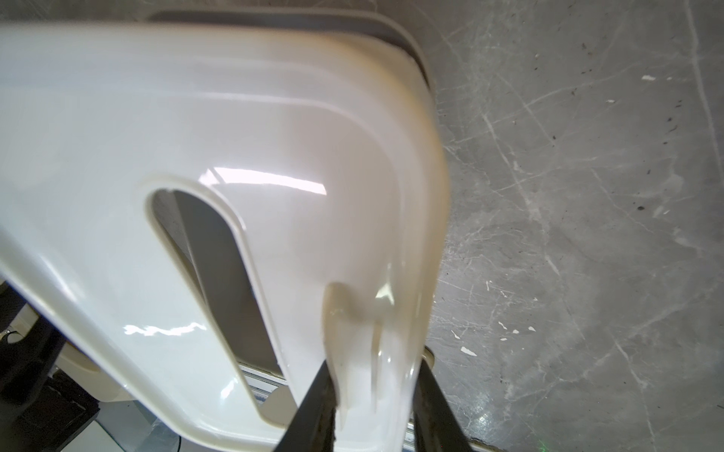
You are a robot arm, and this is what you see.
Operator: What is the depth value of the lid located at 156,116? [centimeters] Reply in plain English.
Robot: In camera coordinates, the lid located at 156,116 has a depth of 5.4 centimeters.
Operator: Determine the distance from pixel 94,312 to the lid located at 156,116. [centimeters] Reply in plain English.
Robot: A string stretched from pixel 94,312 to the lid located at 156,116 would measure 7.7 centimeters.
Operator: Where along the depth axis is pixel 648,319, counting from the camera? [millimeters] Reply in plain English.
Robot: The range from the camera to pixel 648,319 is 198 millimeters.
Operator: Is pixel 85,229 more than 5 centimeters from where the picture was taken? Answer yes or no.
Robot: Yes.
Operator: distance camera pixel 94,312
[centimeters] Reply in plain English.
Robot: Along the camera's viewing axis, pixel 94,312 is 8.7 centimeters out.
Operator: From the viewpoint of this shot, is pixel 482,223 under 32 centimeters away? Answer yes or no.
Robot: Yes.
